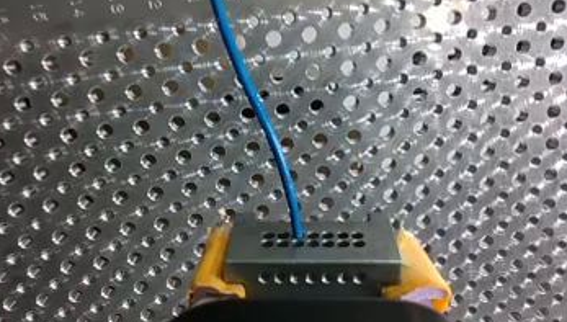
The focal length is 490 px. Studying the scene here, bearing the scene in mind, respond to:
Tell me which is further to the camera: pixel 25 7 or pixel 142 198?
pixel 142 198

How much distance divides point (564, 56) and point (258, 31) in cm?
17.6

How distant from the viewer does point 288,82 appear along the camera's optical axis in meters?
0.279

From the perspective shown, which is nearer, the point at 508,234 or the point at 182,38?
the point at 182,38

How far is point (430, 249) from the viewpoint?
1.022 ft

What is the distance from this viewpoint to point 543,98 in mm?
286

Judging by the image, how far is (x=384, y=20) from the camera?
0.897ft

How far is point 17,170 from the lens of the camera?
0.287 meters

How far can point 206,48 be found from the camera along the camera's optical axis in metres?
0.273

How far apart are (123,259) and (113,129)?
0.263 feet

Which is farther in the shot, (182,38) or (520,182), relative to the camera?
(520,182)

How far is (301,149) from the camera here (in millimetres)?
289

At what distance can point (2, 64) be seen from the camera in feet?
0.890

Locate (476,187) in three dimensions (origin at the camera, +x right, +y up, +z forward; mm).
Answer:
(119, -16, 300)

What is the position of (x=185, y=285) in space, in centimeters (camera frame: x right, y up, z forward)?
(-6.2, -7.8, 31.1)

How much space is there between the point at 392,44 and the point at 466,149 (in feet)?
0.256

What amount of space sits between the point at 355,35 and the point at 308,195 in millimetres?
97
